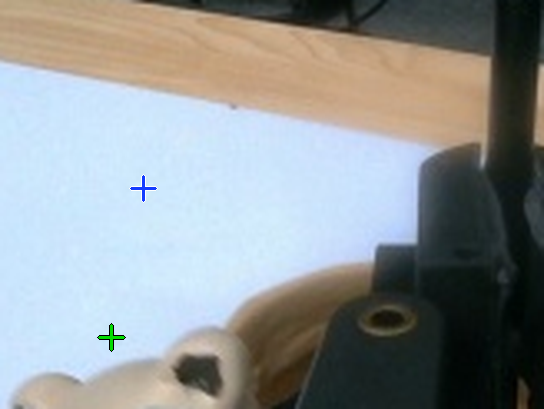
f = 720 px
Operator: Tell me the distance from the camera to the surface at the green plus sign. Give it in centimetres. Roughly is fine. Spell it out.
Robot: twenty-three centimetres
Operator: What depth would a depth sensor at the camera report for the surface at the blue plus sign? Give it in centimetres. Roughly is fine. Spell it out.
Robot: twenty-eight centimetres
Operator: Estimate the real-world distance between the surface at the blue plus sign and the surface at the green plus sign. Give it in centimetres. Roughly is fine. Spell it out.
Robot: seven centimetres
